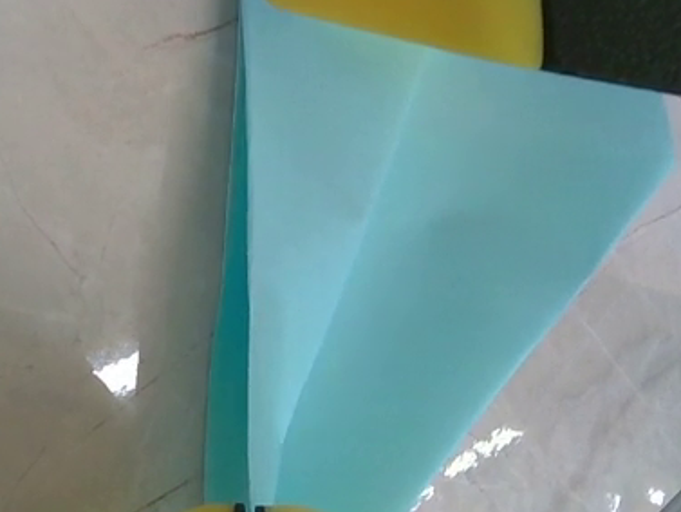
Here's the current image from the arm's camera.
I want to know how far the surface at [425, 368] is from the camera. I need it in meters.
Estimated at 0.140 m.

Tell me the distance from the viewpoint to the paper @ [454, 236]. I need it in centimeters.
It's roughly 14.0 cm from the lens.

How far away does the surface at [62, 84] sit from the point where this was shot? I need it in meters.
It's roughly 0.083 m from the lens.

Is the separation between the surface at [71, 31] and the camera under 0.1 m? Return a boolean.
True

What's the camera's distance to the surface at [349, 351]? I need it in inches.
Close to 4.9 in.

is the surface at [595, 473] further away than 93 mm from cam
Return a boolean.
True

